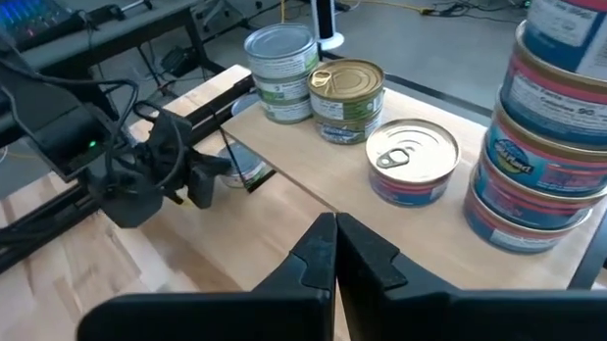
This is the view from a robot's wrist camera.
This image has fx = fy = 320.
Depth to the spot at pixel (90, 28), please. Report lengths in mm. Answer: 752 millimeters.
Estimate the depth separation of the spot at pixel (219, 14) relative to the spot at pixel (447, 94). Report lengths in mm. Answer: 1311 millimeters.
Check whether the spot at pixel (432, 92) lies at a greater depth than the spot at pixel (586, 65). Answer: Yes.
